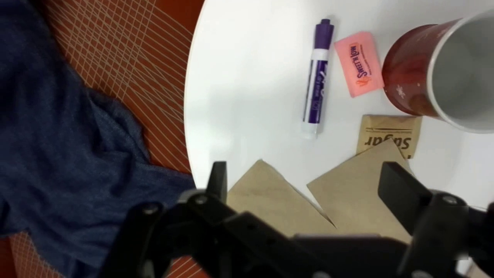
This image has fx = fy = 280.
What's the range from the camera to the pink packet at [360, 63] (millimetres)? 297
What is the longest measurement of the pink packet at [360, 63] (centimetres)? 6.2
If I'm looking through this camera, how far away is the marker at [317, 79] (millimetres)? 301
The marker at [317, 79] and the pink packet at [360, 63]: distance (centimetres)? 4.6
